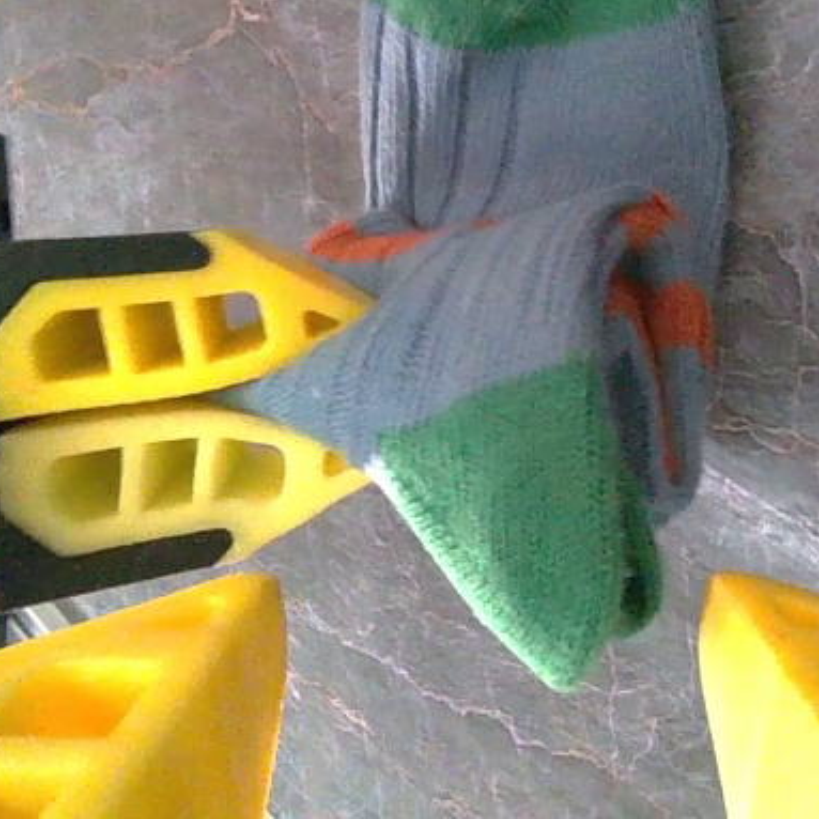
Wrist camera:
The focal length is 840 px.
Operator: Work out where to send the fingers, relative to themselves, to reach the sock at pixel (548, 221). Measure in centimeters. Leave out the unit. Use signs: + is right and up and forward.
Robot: (0.8, 2.9, 4.8)
